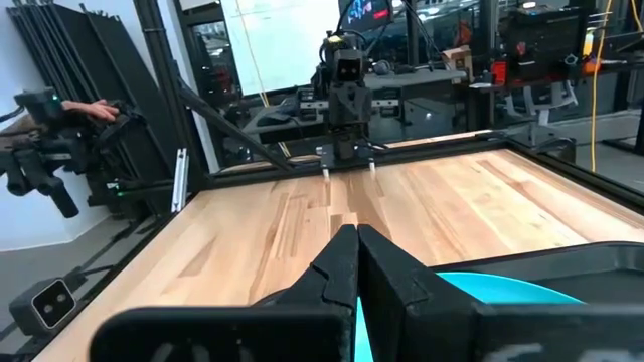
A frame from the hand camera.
**Question:** For this image, is the spot at pixel x=577, y=106 less than 2 metres away from the camera?
(a) No (b) Yes
**Answer:** a

**Question:** Based on this photo, what's the distance between the spot at pixel x=54, y=37 and the spot at pixel x=577, y=106?
(a) 4.52 metres (b) 2.23 metres (c) 9.17 metres
**Answer:** a

**Question:** If I'm looking through this camera, how far away is the spot at pixel x=585, y=28?
(a) 1.95 metres (b) 4.29 metres (c) 0.89 metres
**Answer:** a

**Question:** Find the distance between the spot at pixel x=45, y=273 and the spot at pixel x=585, y=28.
(a) 0.86 metres (b) 3.90 metres (c) 1.83 metres
**Answer:** b

**Question:** hey which is further back, the spot at pixel x=54, y=37 or the spot at pixel x=172, y=255
(a) the spot at pixel x=172, y=255 (b) the spot at pixel x=54, y=37
**Answer:** b

**Question:** Can you measure the spot at pixel x=315, y=247 to the spot at pixel x=172, y=255?
(a) 0.16 metres (b) 0.23 metres (c) 0.32 metres (d) 0.11 metres
**Answer:** b

